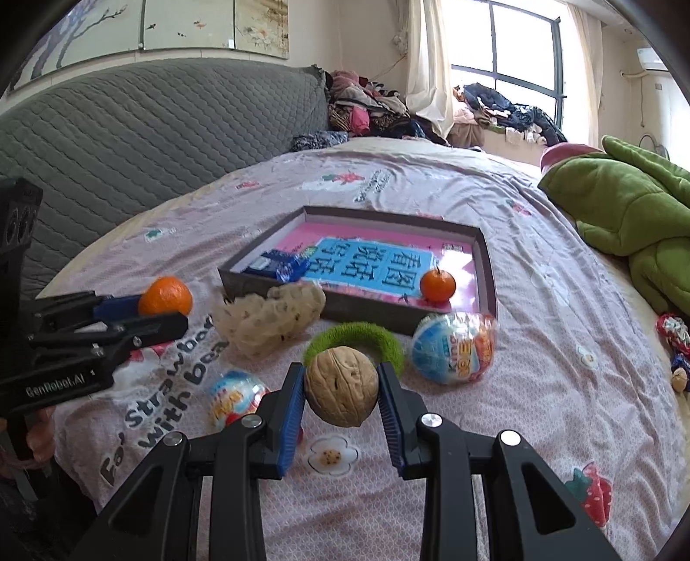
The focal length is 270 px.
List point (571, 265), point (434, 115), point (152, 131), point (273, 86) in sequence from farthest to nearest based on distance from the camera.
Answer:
1. point (434, 115)
2. point (273, 86)
3. point (152, 131)
4. point (571, 265)

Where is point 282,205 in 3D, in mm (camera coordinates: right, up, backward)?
(-130, 158, -535)

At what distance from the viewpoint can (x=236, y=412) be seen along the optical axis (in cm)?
12.8

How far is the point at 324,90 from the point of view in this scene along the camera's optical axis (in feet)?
5.174

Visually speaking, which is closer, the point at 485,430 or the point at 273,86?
the point at 485,430

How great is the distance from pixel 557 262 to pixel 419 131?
1.909m

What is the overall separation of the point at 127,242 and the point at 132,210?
26.5 cm

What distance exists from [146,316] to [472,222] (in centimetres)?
51.2

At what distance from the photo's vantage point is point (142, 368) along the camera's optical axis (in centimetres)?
20.1

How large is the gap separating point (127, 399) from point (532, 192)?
0.916 m

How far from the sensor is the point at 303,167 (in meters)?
0.804

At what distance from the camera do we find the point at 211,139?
0.835 meters

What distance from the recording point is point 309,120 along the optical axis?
142.4cm

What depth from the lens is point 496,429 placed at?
0.489 ft

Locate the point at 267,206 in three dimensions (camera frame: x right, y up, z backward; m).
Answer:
(-0.166, 0.160, -0.540)

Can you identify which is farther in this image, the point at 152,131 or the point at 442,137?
the point at 442,137

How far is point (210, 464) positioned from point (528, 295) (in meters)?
0.355

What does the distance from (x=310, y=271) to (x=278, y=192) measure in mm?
358

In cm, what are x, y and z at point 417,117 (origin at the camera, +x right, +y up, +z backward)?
(62.3, 143.0, -194.9)

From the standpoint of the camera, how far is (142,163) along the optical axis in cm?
59.2

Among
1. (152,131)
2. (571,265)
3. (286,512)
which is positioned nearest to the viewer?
(286,512)

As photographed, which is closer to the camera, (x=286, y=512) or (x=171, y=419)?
(x=286, y=512)

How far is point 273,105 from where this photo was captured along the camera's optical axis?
1.128 metres
